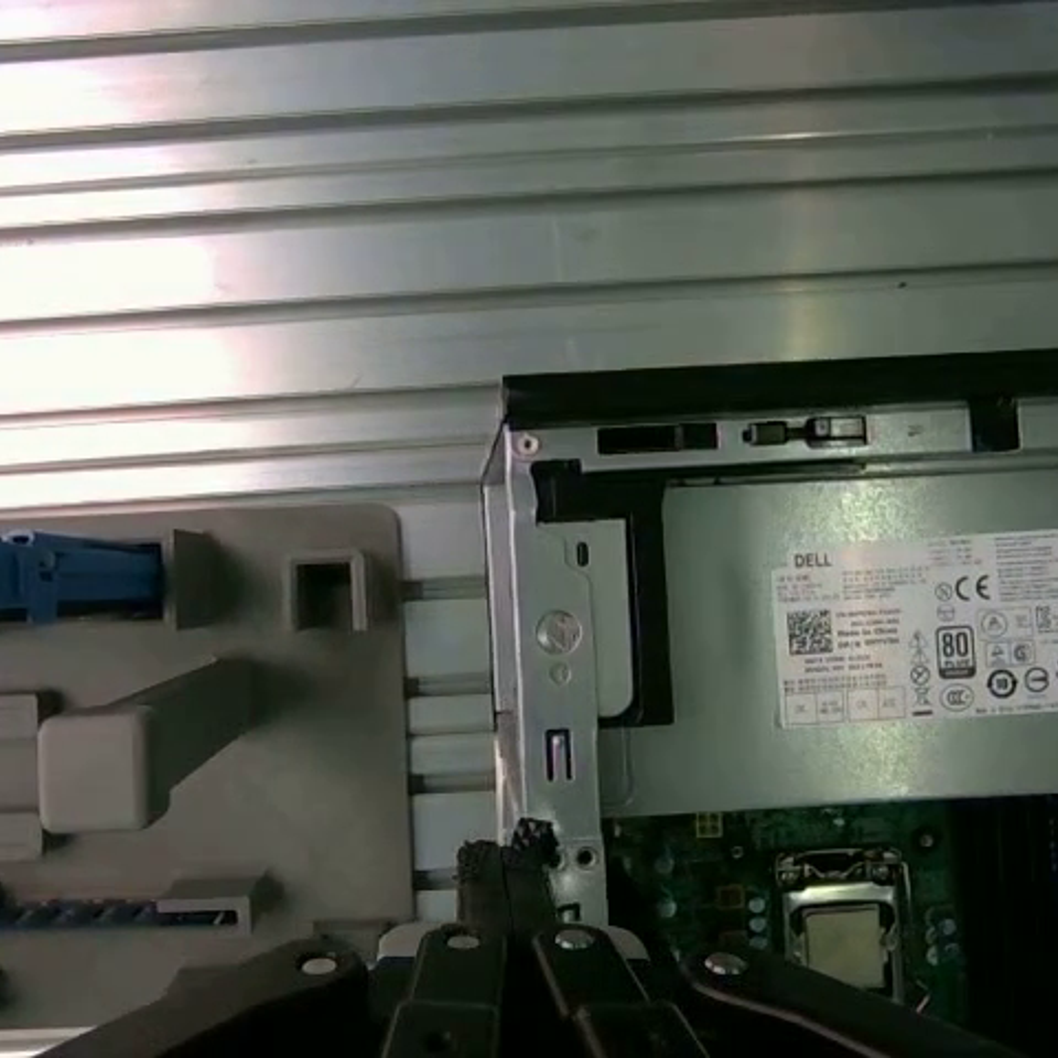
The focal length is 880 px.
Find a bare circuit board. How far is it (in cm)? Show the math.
Position in the image: (843, 891)
Edge pixels: (654, 925), (958, 911)
Size in the image = √((958 - 654)² + (925 - 911)²) = 304 px
Physical size ≈ 11.9 cm
Distance = focal length × physical size / size in the image = 880 × 11.9 / 304 = 34.4 cm
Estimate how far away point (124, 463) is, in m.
0.36
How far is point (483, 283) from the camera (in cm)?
36.2
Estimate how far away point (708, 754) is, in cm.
20.1
